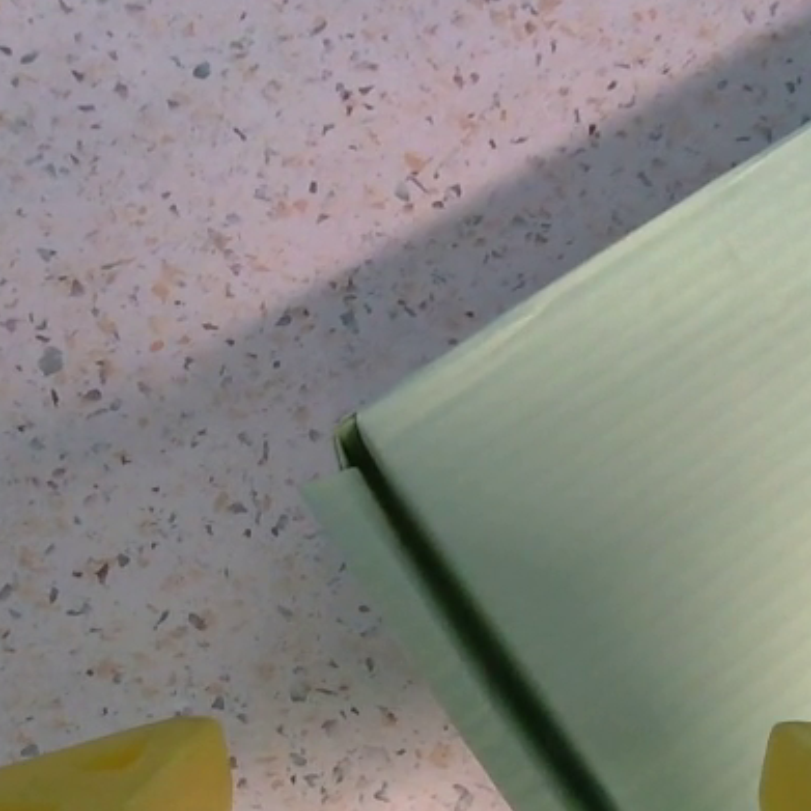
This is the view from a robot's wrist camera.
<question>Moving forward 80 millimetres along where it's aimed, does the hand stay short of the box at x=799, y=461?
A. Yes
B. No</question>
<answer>B</answer>
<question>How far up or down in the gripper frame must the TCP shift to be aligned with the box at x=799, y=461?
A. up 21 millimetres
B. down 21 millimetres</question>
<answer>A</answer>
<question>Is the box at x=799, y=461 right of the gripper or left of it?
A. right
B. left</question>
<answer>A</answer>
